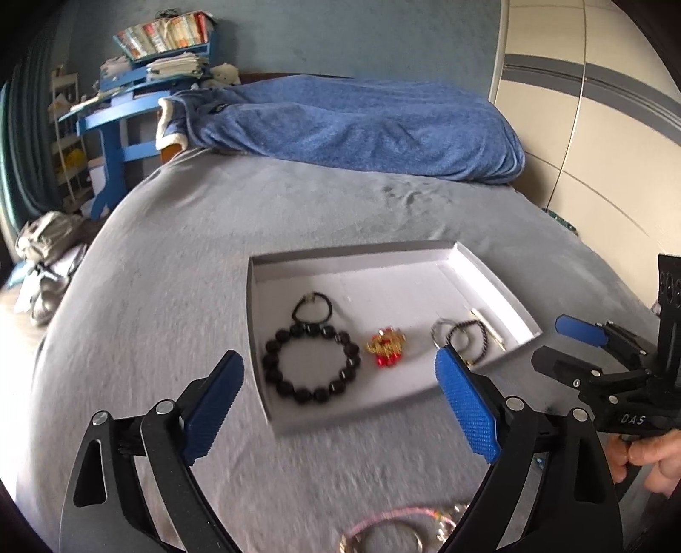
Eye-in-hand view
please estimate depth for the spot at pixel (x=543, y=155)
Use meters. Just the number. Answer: 1.113
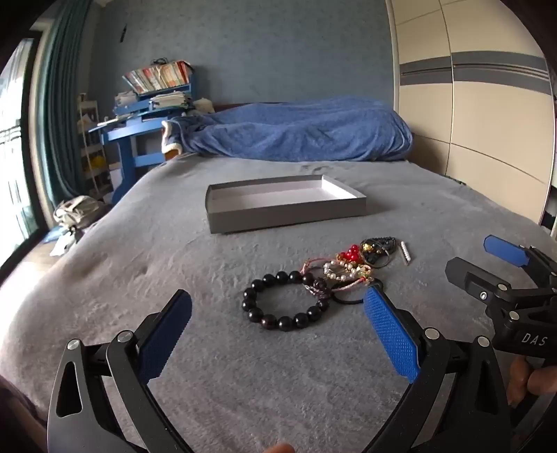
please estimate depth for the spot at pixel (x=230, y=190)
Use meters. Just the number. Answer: 0.492
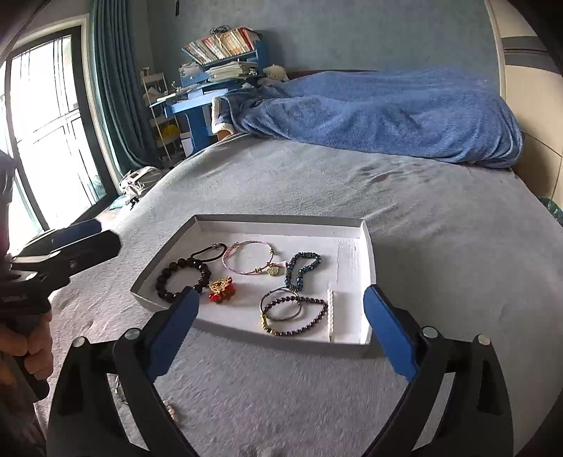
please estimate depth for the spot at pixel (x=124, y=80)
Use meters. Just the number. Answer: 1.188
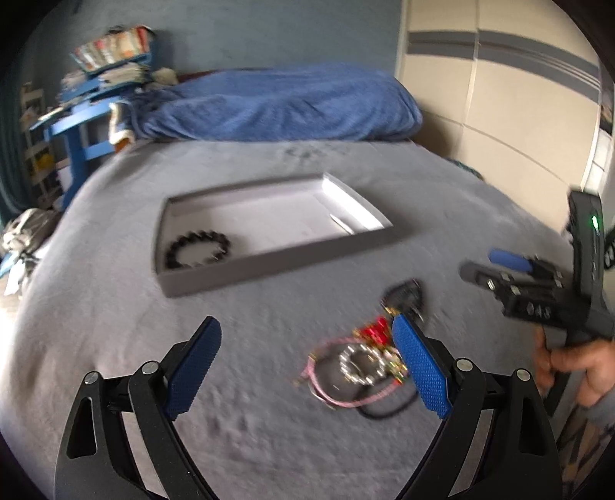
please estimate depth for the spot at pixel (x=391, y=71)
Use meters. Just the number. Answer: 1.509
